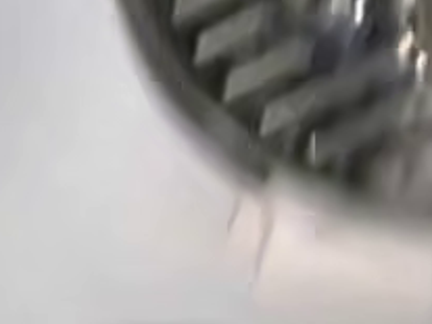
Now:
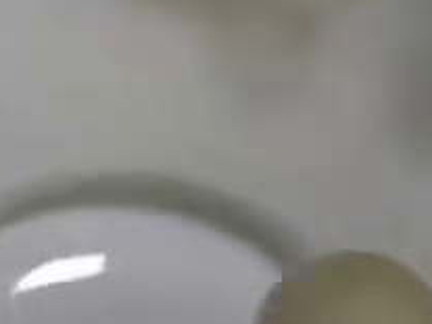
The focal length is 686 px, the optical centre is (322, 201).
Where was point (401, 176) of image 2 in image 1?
out of view
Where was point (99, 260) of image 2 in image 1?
out of view
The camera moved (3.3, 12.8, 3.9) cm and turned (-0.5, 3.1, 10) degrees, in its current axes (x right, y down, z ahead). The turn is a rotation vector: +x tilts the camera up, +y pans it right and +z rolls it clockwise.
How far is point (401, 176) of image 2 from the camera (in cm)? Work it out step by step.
Match in image 1: out of view, so can't triangulate
Depth ≈ 47.0 cm
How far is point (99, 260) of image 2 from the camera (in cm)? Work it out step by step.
Match in image 1: out of view, so can't triangulate
Depth ≈ 41.1 cm
